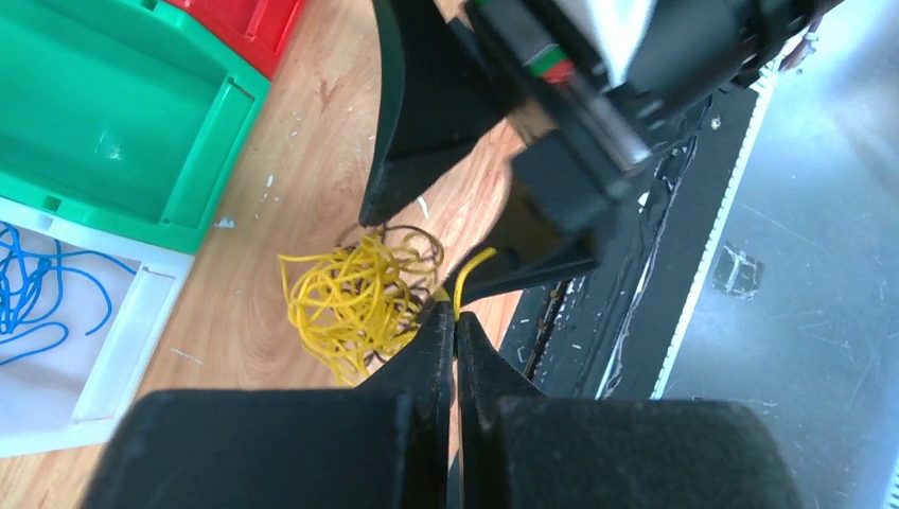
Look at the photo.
(1) Check which is nearer my gripper tips — the green plastic bin seen at [133, 98] or the red plastic bin seen at [251, 23].
Solution: the red plastic bin
(2) The white plastic bin seen at [67, 386] is to the right of the end effector, true?
Solution: no
(3) How far is the white plastic bin seen at [67, 386] in front of your fingers, counting only the gripper's forward direction?
Solution: approx. 35mm
